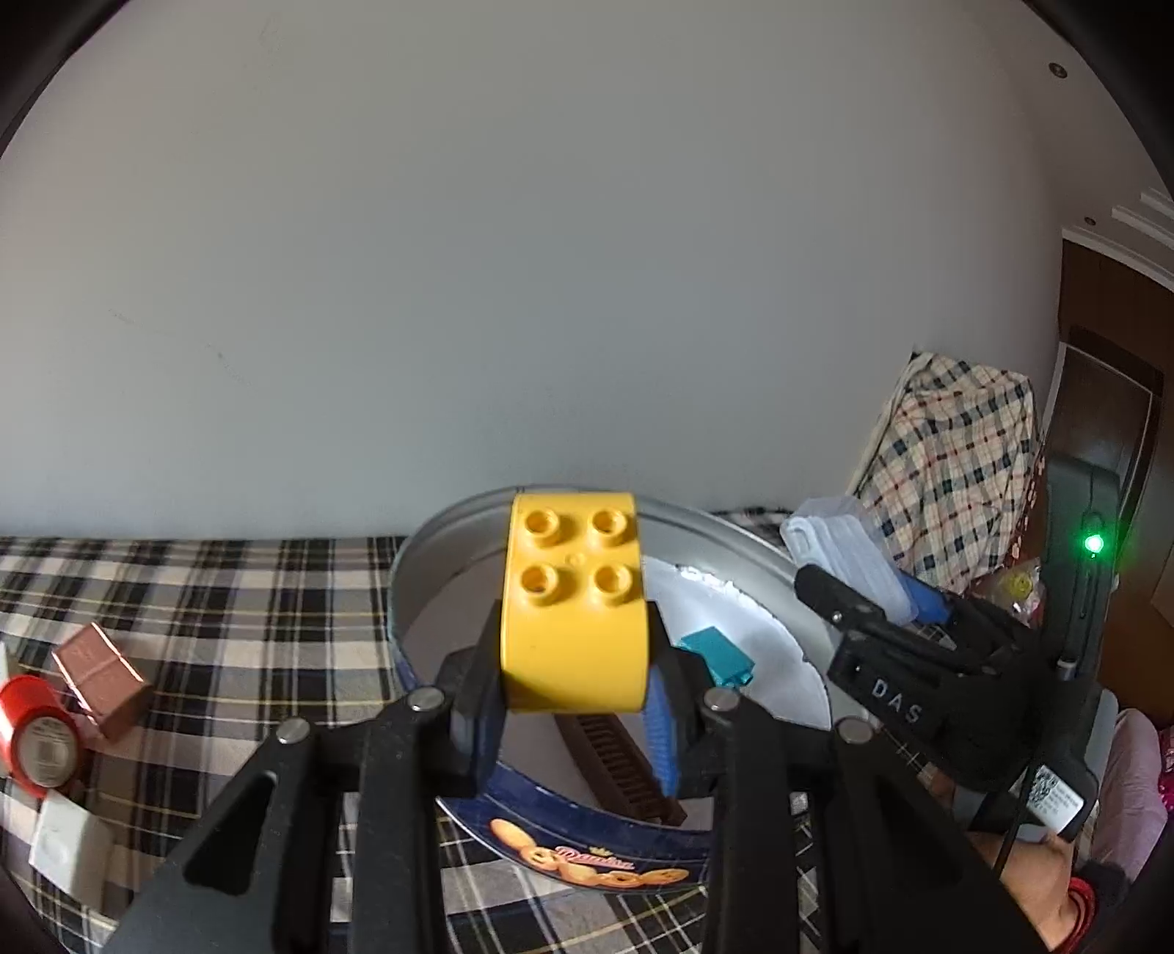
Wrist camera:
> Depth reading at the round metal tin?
27.7 cm
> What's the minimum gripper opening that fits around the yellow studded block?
3.2 cm
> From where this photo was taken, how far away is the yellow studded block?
9.7 cm
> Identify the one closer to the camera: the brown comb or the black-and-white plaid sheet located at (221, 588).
The brown comb
